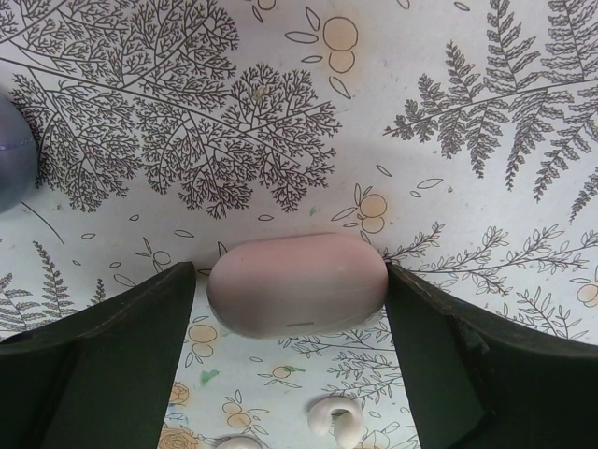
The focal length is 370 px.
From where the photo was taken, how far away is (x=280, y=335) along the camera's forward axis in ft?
0.445

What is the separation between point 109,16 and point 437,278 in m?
0.151

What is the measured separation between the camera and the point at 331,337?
167 mm

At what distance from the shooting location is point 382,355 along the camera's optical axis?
172 mm

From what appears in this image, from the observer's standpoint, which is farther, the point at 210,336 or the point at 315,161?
the point at 210,336

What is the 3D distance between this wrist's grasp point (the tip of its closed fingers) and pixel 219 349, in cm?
5.4

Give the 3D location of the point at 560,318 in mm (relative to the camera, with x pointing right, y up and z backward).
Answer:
(120, -41, -162)

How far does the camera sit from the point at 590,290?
0.510 ft

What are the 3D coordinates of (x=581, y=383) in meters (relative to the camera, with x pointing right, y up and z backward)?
(0.040, -0.022, -0.050)

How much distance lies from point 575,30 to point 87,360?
161 mm

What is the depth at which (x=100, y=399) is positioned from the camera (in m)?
0.078

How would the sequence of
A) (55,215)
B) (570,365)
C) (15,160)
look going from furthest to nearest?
(55,215) → (15,160) → (570,365)

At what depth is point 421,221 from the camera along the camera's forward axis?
14.1 cm

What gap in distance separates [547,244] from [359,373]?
0.100 meters

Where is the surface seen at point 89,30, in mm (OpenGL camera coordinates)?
(-63, 61, -113)

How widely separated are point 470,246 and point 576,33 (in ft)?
0.254

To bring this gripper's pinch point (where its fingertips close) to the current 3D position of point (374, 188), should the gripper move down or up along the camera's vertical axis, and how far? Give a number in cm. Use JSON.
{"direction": "up", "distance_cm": 3.2}

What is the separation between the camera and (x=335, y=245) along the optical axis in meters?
0.133

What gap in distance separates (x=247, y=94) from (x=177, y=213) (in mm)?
52

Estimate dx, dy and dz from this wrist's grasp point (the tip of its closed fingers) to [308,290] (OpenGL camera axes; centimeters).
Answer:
(0.7, -0.4, 2.3)

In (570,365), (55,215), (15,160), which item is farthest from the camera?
(55,215)

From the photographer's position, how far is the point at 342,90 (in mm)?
120

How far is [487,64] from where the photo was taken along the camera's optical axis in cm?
11.7

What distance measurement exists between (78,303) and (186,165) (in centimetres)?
8.3

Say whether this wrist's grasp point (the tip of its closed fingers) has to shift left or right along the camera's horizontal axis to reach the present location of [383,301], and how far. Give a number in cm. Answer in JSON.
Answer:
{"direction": "right", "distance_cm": 3.6}

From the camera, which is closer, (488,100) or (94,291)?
(488,100)

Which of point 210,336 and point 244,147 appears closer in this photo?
point 244,147
